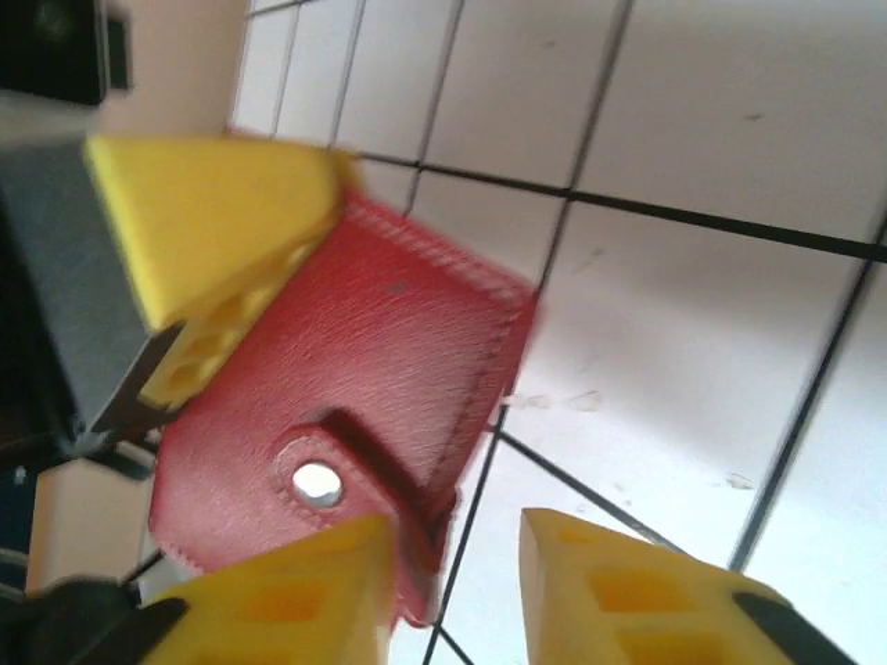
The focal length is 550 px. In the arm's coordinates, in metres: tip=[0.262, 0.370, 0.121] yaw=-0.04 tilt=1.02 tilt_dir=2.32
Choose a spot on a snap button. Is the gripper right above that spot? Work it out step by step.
Snap button: pixel (316, 482)
Spot straight below the gripper: (726, 492)
Offset right in the image ≈ -0.025 m
Offset up in the image ≈ 0.009 m
Image right, in the arm's axes = (cos(yaw), sin(yaw)) = (cos(-0.04), sin(-0.04)) = (0.999, -0.040)
Image up, in the arm's axes = (-sin(yaw), cos(yaw)) = (0.040, 0.999)
Move = offset right * image right + offset up * image up = -0.025 * (0.999, -0.040) + 0.009 * (0.040, 0.999) = (-0.025, 0.010) m
Goal = tip + move = (0.262, 0.370) + (-0.025, 0.010) = (0.237, 0.380) m
Length of the move = sqrt((-0.025)^2 + 0.010^2) = 0.027 m
Lined up (within 0.02 m)? 0.027 >= 0.02, so no
